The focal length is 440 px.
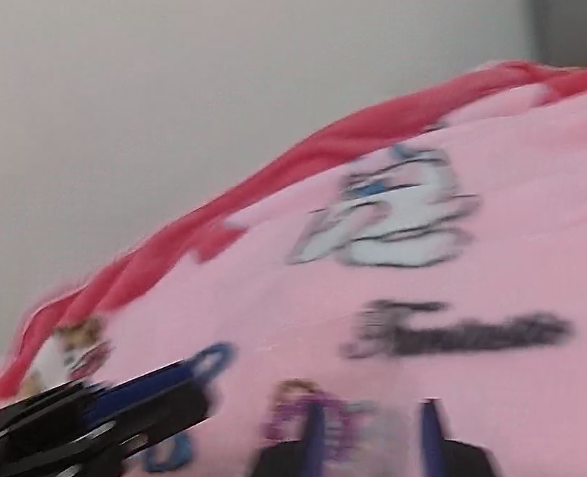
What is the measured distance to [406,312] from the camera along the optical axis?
320 mm

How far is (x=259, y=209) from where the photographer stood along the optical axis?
0.61m

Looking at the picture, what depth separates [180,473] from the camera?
28.4 cm

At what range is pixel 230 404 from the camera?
328mm

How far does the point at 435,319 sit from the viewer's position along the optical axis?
302mm

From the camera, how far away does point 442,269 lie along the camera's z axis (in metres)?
0.34

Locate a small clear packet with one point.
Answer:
(374, 451)

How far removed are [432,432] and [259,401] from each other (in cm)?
24.3

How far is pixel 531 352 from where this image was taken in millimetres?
240

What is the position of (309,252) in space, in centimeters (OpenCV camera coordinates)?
(1.7, 1.5, 45.5)

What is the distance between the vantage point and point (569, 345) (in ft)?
0.75

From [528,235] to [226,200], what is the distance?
1.572 feet

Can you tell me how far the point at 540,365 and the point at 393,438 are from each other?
0.10 meters

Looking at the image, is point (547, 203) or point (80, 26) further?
point (80, 26)

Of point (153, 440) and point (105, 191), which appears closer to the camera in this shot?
point (153, 440)

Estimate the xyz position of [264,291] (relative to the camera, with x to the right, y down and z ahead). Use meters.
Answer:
(-0.029, 0.052, 0.434)

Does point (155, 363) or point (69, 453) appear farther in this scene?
point (155, 363)

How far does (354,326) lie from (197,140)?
0.58m
